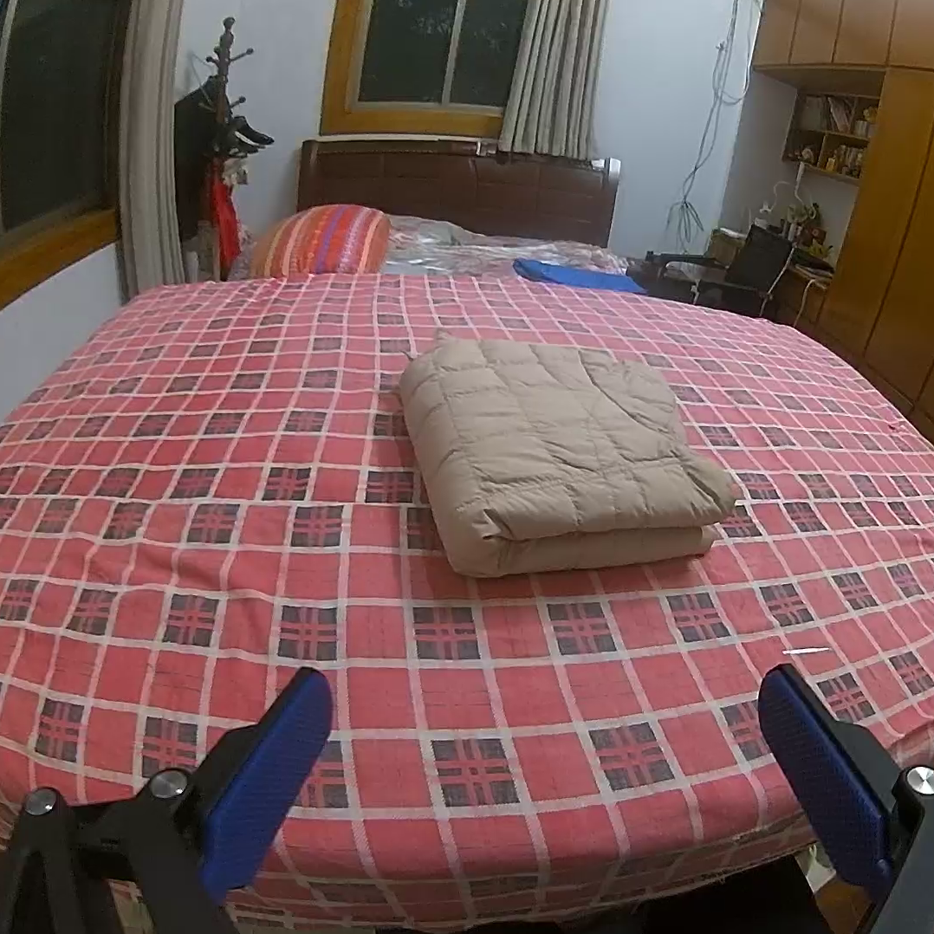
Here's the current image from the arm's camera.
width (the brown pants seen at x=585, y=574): not in the image
the beige quilted garment seen at x=559, y=453 width (real): 23.1 centimeters
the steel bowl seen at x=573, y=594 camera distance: not in view
pixel of the red checked sheet: x=199, y=483
